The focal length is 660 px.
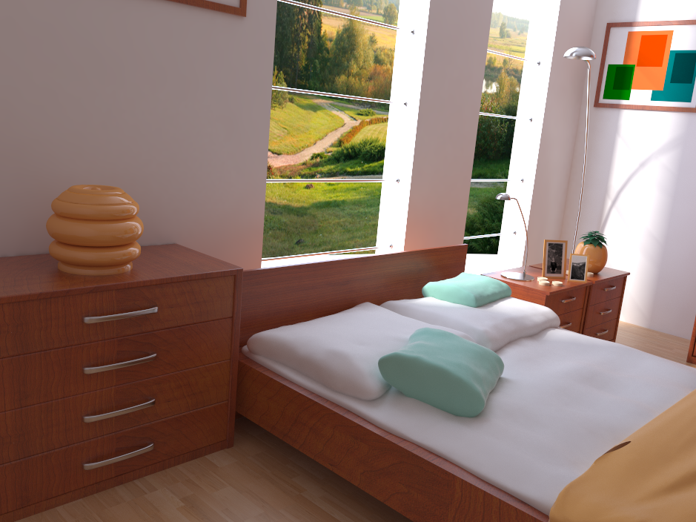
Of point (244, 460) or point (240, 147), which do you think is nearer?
point (244, 460)

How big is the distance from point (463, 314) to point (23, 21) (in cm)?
179

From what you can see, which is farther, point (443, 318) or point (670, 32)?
point (670, 32)

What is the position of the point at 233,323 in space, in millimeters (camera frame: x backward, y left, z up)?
(-2119, 367, -201)

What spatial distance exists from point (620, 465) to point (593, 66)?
128 inches

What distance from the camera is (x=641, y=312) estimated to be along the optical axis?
13.5 feet

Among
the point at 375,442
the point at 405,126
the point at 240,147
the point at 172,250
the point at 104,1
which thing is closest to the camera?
the point at 375,442

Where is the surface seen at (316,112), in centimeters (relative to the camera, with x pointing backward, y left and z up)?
(-525, 25, 119)

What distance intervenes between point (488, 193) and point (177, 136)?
4315mm

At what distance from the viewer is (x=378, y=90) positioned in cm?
549

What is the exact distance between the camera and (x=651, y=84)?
395 cm

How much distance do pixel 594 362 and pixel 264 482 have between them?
130 cm

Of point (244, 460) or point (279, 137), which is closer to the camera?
point (244, 460)

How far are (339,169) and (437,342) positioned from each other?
3.52m

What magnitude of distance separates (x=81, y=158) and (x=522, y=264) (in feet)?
9.47

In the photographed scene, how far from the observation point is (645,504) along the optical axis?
1.45 meters

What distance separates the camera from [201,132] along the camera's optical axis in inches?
92.8

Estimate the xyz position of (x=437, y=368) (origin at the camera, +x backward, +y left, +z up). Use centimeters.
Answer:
(-191, -26, -31)

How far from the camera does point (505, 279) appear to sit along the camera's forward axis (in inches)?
124

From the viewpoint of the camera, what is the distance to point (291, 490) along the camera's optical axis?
2.00 m

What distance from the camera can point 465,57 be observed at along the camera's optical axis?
131 inches

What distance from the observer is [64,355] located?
1752mm

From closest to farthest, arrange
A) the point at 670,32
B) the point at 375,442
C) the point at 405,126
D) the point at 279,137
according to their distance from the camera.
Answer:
the point at 375,442 < the point at 405,126 < the point at 670,32 < the point at 279,137
